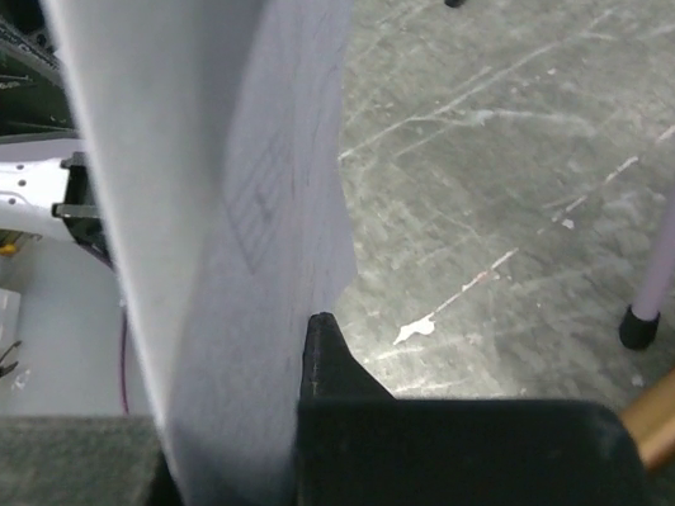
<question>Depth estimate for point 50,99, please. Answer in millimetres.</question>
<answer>212 millimetres.</answer>
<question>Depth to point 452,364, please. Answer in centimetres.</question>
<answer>39.8 centimetres.</answer>
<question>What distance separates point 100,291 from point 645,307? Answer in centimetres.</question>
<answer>59.6 centimetres.</answer>
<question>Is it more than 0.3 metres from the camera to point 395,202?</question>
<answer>Yep.</answer>
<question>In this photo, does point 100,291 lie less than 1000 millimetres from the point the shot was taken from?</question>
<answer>Yep.</answer>
